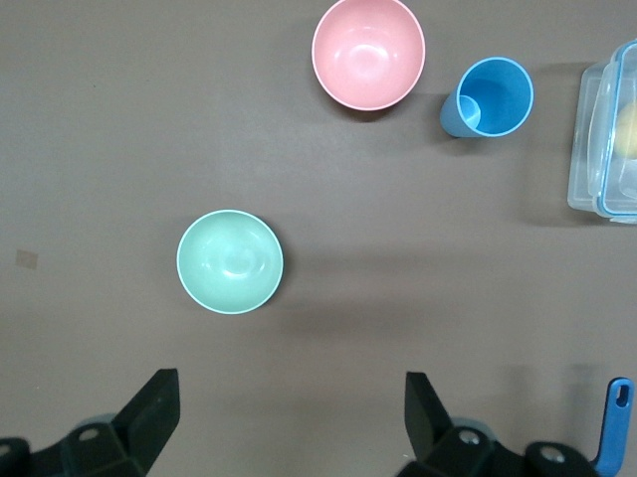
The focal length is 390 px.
Which way, left or right, should the blue cup be dragged across the image to reach the pink bowl at (368,45)? Left.
If the gripper were moved 20 cm forward, would its fingertips pass beyond the blue cup? Answer yes or no. No.
Can you tell me whether the gripper should move up or down in the image to get away from the blue cup? Down.
